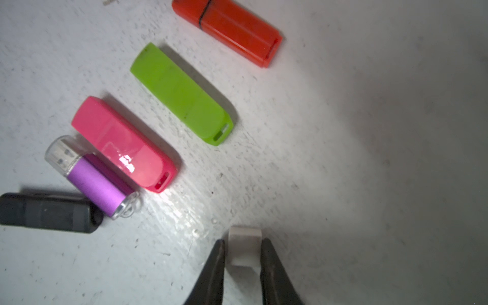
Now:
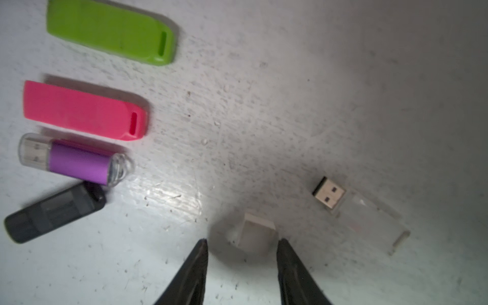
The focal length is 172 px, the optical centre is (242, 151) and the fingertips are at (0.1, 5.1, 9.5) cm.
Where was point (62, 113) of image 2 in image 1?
[105, 138]
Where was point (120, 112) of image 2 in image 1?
[155, 166]
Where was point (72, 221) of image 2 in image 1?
[60, 230]
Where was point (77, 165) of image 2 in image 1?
[94, 186]
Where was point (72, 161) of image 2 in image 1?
[91, 180]
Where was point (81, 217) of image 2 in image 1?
[71, 231]
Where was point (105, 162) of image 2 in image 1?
[120, 197]
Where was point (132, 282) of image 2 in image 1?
out of view
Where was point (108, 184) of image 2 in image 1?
[112, 216]
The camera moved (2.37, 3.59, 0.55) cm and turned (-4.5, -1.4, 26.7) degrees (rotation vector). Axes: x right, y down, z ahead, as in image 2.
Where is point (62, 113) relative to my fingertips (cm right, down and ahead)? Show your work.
Same point in image 1: (105, 138)
Lens distortion: small
With the camera's turn undone = (105, 138) rotated by (4.5, 1.4, -26.7) degrees = (118, 186)
Disparity in y = 186 − 113 = 73 px
Pixels from centre = 186 − 151 = 35 px
Depth = (focal length × move down − pixels from centre × move ahead) / disparity = (172 × 3.59 − 35 × 0.55) / 73 = (617.48 − 19.25) / 73 = 598.23 / 73 = 8.2 cm
Right of the camera = (x − centre x) × depth / focal length = (62 − 242) × 8.2 / 172 = -8.6 cm
Down from the camera = (y − centre y) × depth / focal length = (113 − 151) × 8.2 / 172 = -1.8 cm
Offset = (right, down, depth) − fingertips = (-8.6, -1.8, 8.2) − (0.1, 5.1, 9.5) = (-8.7, -6.9, -1.3) cm
Between the fingers? no
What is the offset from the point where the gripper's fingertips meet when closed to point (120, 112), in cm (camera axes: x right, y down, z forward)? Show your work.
Same point in image 1: (155, 166)
Lens distortion: small
With the camera's turn undone = (155, 166) rotated by (4.5, 1.4, -26.7) degrees = (174, 188)
Disparity in y = 188 − 112 = 76 px
Pixels from centre = 188 − 151 = 37 px
Depth = (focal length × move down − pixels from centre × move ahead) / disparity = (172 × 3.59 − 37 × 0.55) / 76 = (617.48 − 20.35) / 76 = 597.13 / 76 = 7.9 cm
Right of the camera ≈ -5.6 cm
Down from the camera ≈ -1.6 cm
Offset = (right, down, depth) − fingertips = (-5.6, -1.6, 7.9) − (0.1, 5.1, 9.5) = (-5.7, -6.7, -1.6) cm
Between the fingers? no
